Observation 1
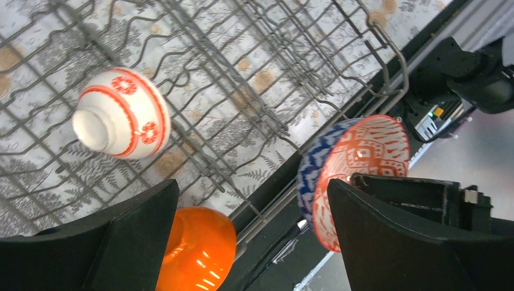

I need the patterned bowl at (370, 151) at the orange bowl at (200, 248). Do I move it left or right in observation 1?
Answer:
left
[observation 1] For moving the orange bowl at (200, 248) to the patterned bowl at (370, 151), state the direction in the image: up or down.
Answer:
up
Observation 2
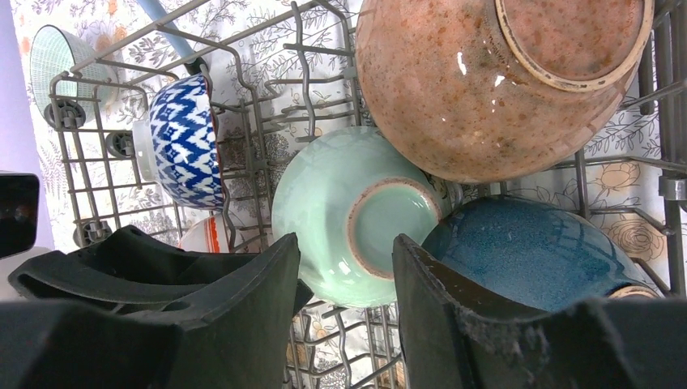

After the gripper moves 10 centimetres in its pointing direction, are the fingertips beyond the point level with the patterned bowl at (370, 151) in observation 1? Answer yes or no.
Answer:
yes
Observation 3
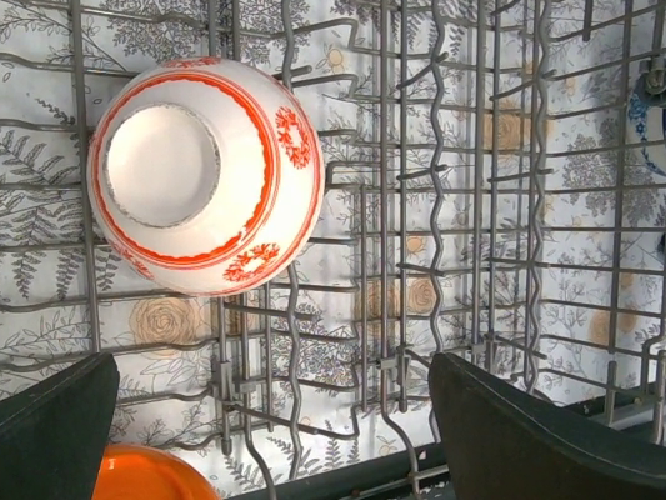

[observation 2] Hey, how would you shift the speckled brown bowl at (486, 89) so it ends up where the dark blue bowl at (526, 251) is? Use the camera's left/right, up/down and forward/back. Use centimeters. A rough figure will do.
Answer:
right 2 centimetres / down 6 centimetres / forward 2 centimetres
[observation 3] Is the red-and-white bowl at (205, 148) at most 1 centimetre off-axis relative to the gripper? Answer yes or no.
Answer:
no
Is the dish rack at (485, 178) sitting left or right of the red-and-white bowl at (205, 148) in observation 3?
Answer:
right
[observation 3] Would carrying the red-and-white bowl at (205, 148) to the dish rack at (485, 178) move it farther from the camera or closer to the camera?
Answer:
farther
